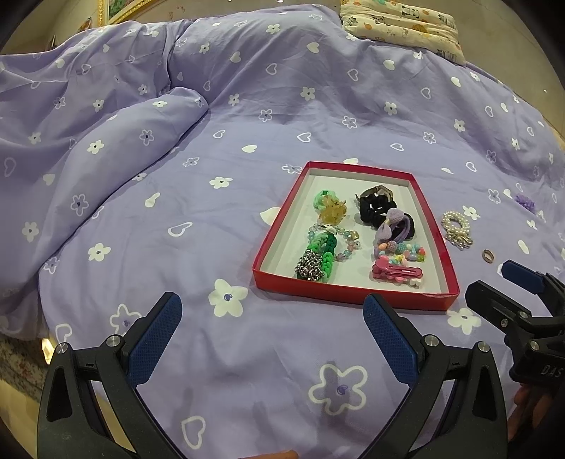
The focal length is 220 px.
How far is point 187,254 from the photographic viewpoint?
0.845 feet

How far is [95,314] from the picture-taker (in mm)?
189

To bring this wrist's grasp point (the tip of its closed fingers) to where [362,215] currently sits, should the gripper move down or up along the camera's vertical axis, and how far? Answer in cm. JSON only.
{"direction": "up", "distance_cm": 5.9}

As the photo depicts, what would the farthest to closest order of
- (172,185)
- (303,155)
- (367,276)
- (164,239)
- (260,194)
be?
(303,155) > (172,185) > (260,194) > (164,239) > (367,276)

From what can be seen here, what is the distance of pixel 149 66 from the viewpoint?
0.54m

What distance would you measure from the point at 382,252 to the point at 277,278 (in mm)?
129

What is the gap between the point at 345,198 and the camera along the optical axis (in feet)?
1.12

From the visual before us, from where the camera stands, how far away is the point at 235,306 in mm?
204

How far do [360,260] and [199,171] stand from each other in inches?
14.57

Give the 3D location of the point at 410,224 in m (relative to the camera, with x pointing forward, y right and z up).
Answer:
(0.252, 0.186, 0.011)

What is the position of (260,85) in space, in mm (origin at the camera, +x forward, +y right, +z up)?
(544, -36, 437)

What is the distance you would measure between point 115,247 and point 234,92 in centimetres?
57.3

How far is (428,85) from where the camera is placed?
16.41 inches

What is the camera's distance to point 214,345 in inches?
6.83

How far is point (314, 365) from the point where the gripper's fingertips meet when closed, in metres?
0.07

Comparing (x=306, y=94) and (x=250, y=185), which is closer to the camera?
(x=250, y=185)

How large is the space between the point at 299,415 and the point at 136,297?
212 millimetres

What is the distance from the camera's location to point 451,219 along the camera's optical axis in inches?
10.82

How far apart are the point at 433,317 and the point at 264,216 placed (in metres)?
0.25

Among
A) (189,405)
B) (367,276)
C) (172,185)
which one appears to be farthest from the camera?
(172,185)

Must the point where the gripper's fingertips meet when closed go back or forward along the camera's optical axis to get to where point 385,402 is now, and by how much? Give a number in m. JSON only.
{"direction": "back", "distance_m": 0.026}

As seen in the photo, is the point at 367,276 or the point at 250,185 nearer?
the point at 367,276

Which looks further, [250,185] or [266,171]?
[266,171]

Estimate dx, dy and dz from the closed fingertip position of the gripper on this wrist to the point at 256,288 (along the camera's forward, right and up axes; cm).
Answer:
(8.9, -1.6, -2.3)

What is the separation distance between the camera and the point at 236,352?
167 mm

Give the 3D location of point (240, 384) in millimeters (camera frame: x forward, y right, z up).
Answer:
(143, -26, -122)

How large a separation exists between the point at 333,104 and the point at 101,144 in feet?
1.98
